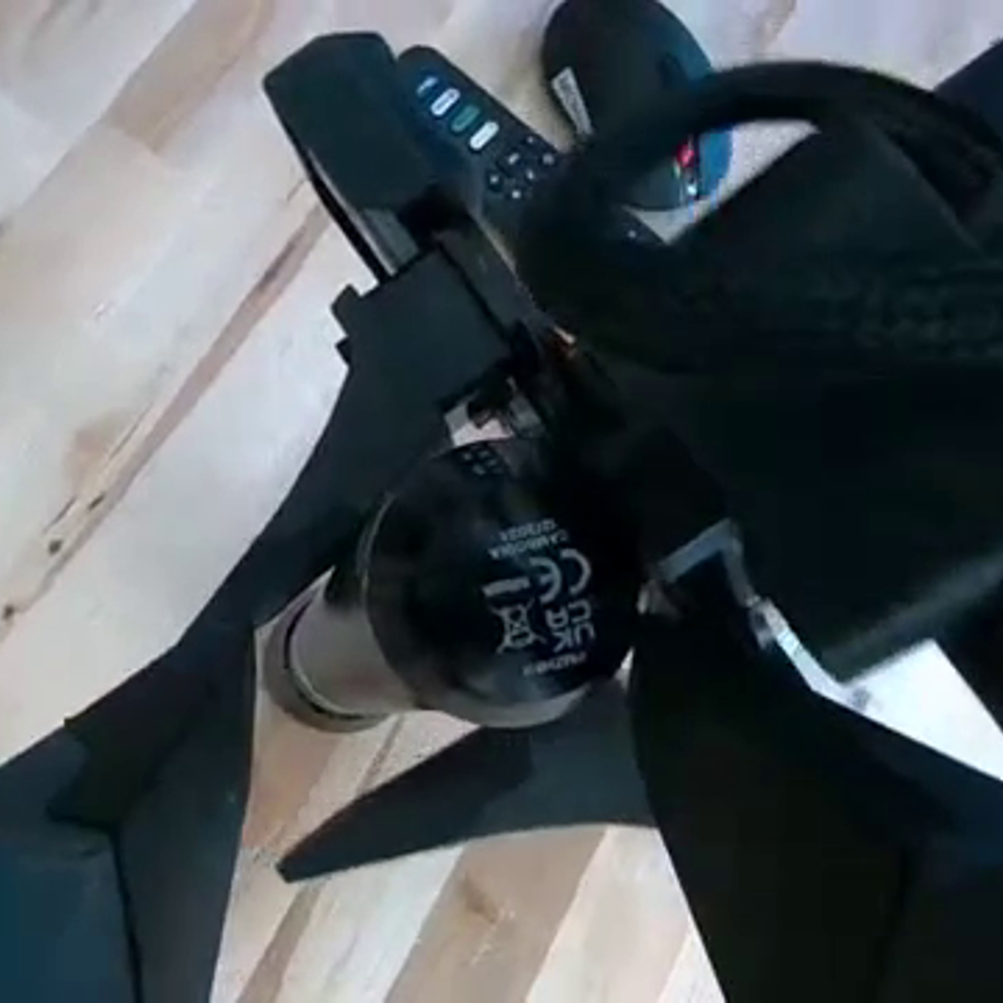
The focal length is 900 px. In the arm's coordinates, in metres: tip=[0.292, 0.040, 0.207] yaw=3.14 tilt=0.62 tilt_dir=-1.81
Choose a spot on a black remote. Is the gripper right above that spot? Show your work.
Black remote: pixel (508, 154)
Where the gripper would land: (456, 655)
Error right in the image ≈ 0.073 m
Error up in the image ≈ 0.209 m
Image right, in the arm's axes = (cos(yaw), sin(yaw)) = (cos(3.14), sin(3.14)) = (-1.000, 0.002)
Image up, in the arm's axes = (-sin(yaw), cos(yaw)) = (-0.002, -1.000)
Move = error right × image right + error up × image up = 0.073 × (-1.000, 0.002) + 0.209 × (-0.002, -1.000) = (-0.073, -0.209) m
Target = tip + move = (0.292, 0.040) + (-0.073, -0.209) = (0.219, -0.169) m
Distance to move = √((-0.073)² + (-0.209)²) = 0.221 m
Lined up (within 0.02 m)? 0.221 ≥ 0.02, so no
